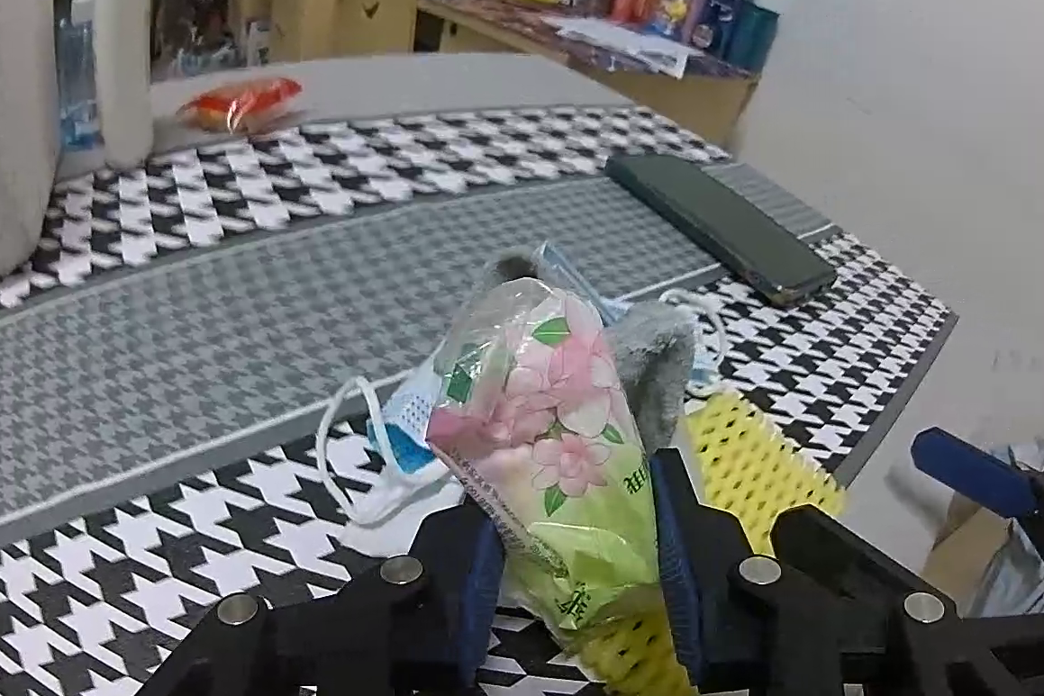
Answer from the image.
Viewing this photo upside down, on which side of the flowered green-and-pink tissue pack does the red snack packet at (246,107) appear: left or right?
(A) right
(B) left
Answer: A
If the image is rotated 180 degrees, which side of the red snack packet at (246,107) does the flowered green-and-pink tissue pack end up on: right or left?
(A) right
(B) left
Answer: B
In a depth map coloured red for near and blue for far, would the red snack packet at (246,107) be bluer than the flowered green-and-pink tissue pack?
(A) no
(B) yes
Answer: B
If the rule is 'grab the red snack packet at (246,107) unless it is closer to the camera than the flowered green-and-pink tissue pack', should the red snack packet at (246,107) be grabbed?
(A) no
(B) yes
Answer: B
